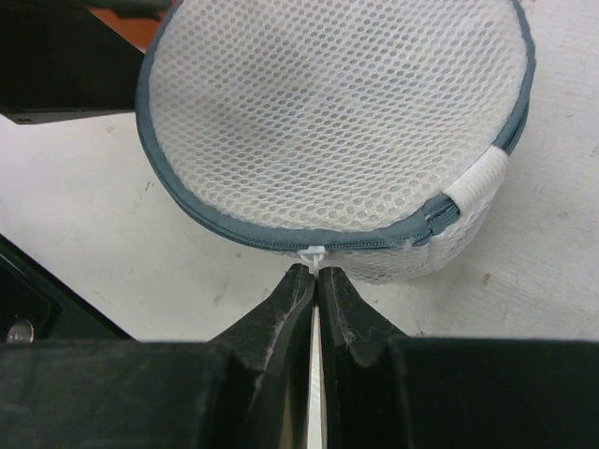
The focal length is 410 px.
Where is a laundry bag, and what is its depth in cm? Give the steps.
Location: (333, 109)
Endpoints: (141, 141), (517, 141)
Size in pixels = 517 − 141 = 376 px
Physical size ≈ 14.3 cm
Depth = focal length × physical size / size in pixels = 410 × 14.3 / 376 = 15.6 cm
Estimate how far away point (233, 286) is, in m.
0.295
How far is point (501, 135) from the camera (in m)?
0.139
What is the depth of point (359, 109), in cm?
16.1
